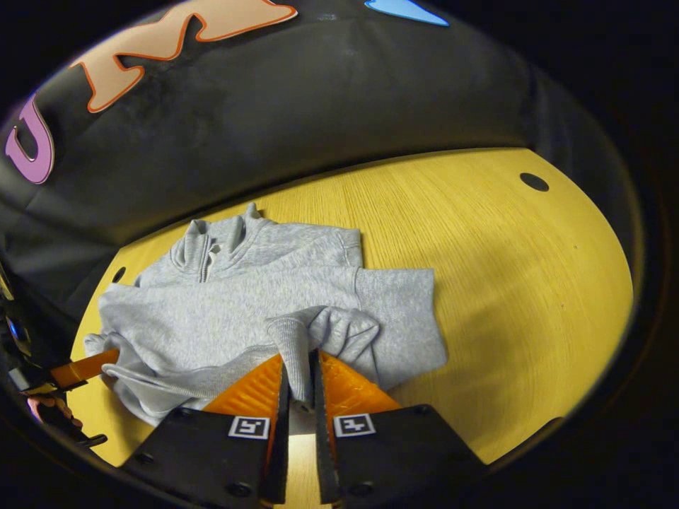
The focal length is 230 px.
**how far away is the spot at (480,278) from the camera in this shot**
The spot at (480,278) sits about 0.180 meters away.

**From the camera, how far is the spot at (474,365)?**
About 0.132 meters.

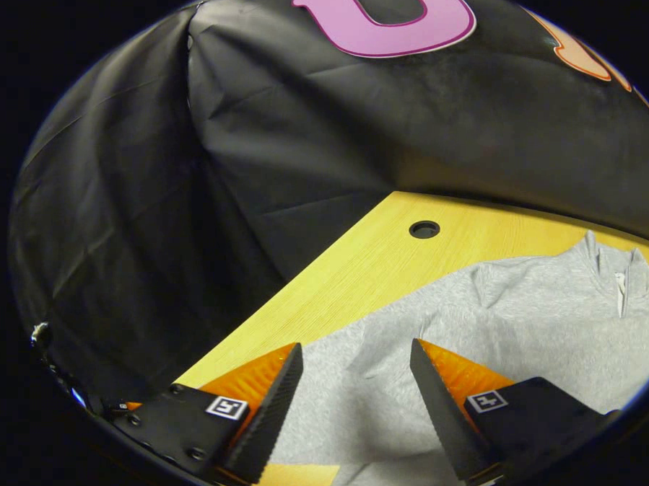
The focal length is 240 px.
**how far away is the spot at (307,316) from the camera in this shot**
The spot at (307,316) sits about 0.285 meters away.

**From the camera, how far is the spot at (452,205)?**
About 0.378 meters.

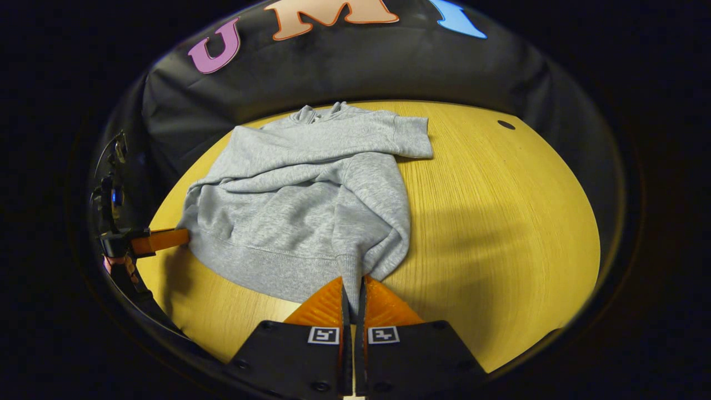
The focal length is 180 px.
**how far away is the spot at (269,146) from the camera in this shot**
The spot at (269,146) sits about 0.252 meters away.

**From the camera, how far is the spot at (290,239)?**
About 0.177 meters.

